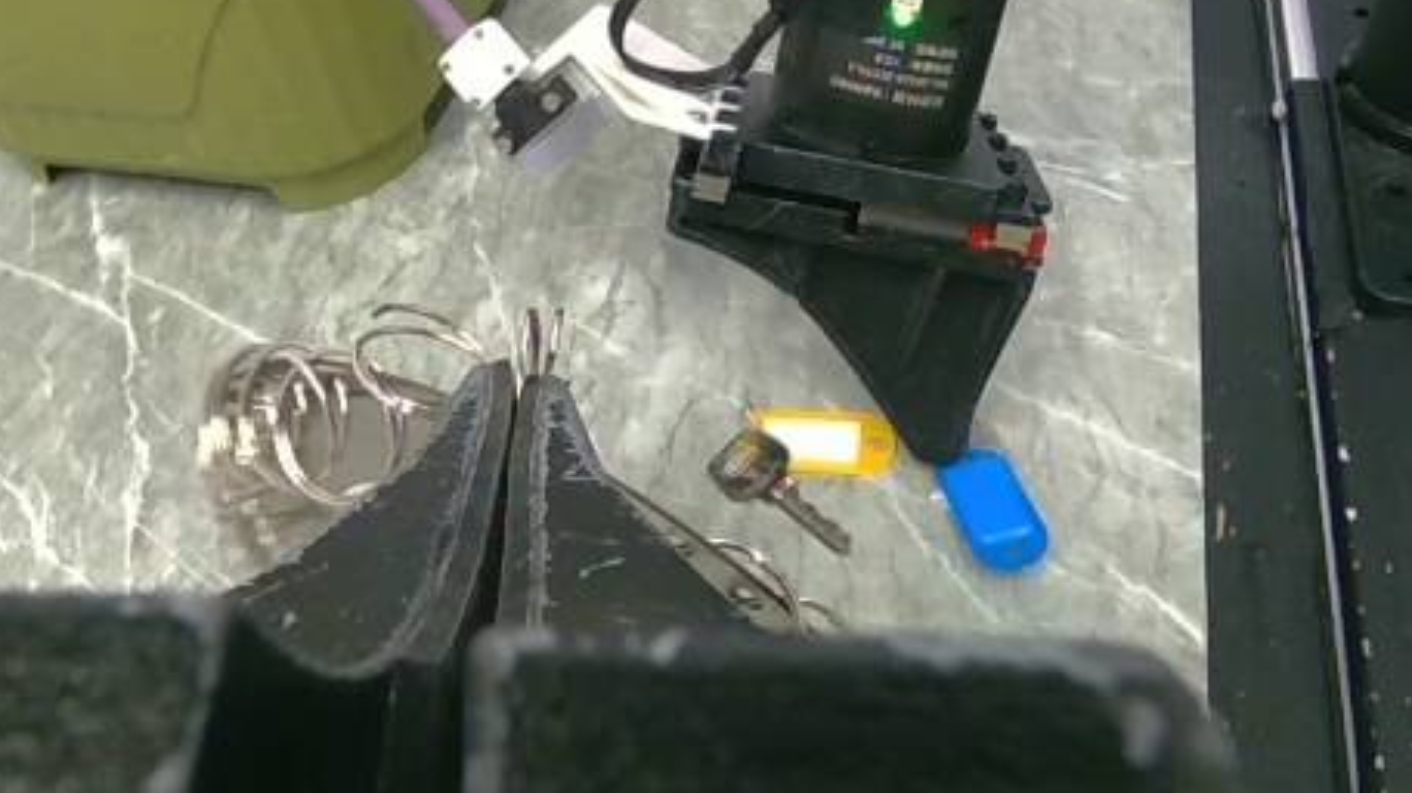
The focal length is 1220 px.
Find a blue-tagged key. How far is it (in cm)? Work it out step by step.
Location: (1004, 531)
Edge pixels: (963, 457), (1026, 567)
Span in pixels = sqrt((1026 - 963)**2 + (567 - 457)**2) = 127 px
True span ~ 3.6 cm
Depth = focal length * true span / span in pixels = 1220 * 3.6 / 127 = 34.6 cm
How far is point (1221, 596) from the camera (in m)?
0.342
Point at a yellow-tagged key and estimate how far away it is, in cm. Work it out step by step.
Location: (834, 444)
Edge pixels: (784, 442), (896, 442)
Span in pixels = 896 - 784 = 112 px
True span ~ 3.5 cm
Depth = focal length * true span / span in pixels = 1220 * 3.5 / 112 = 38.1 cm
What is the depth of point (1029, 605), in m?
0.347
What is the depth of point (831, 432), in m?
0.393
